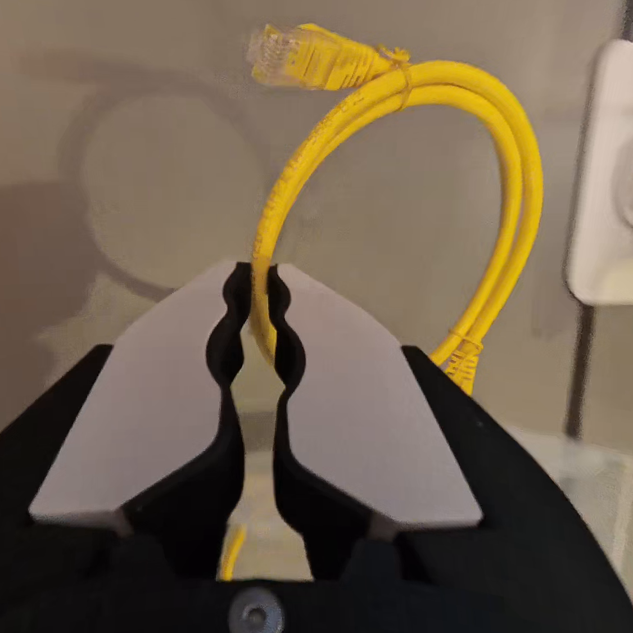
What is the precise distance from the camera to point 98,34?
8.61 inches

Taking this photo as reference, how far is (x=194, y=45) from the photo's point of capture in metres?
0.244

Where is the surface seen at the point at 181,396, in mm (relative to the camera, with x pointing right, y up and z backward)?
(-25, -14, -79)

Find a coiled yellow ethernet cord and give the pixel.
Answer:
(521, 176)

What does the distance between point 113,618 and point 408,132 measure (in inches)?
13.19

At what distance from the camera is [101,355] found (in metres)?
0.087

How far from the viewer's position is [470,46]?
34.1 centimetres

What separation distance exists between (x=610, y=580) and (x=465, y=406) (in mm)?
30

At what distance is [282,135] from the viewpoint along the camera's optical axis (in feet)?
0.919

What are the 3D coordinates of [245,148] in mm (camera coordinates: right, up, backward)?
(-46, 103, -269)

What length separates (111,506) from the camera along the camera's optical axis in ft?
0.200

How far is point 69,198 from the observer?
0.225m

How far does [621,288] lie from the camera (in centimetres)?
47.6
